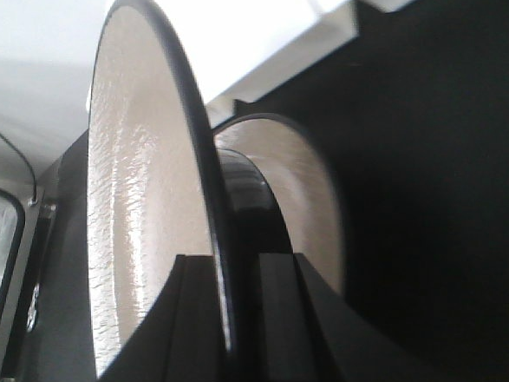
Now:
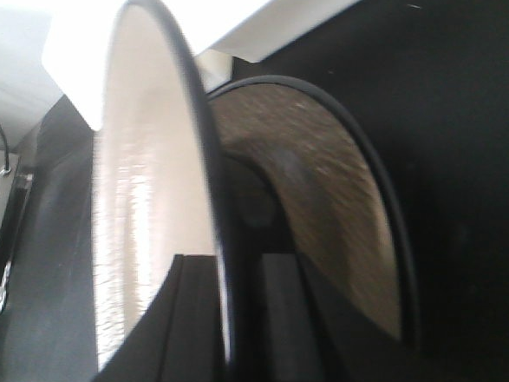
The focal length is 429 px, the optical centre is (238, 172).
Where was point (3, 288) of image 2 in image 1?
[33, 308]
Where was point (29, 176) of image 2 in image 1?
[53, 207]
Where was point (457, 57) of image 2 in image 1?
[381, 100]
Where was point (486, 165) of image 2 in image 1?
[398, 169]
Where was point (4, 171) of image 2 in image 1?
[32, 202]
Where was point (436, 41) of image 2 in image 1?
[369, 88]
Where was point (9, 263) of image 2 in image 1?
[37, 285]
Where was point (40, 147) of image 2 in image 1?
[62, 180]
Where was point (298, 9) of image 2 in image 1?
[277, 68]
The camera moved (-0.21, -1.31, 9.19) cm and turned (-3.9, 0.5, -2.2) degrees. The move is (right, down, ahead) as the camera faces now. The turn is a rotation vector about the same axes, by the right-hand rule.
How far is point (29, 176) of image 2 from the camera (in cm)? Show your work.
In image 1: (53, 207)
Lens distortion: small
Corrected for the turn = (53, 207) rotated by (3.9, -0.5, 2.2) degrees = (48, 171)
Disparity in x = 48 − 29 = 19 px
Pixels from centre = 48 − 238 = -190 px
Depth = (focal length × move right − pixels from centre × move ahead) / disparity = (429 × (-0.21) − (-190) × 9.19) / 19 = (-90.09 − (-1746.1)) / 19 = 1656.01 / 19 = 87.2 cm
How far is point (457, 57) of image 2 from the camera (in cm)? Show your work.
In image 1: (381, 100)
Lens distortion: small
Corrected for the turn = (381, 100) rotated by (3.9, -0.5, 2.2) degrees = (382, 75)
Disparity in x = 382 − 457 = -75 px
Pixels from centre = 382 − 238 = 144 px
Depth = (focal length × move right − pixels from centre × move ahead) / disparity = (429 × (-0.21) − 144 × 9.19) / (-75) = (-90.09 − 1323.36) / (-75) = -1413.45 / (-75) = 18.8 cm
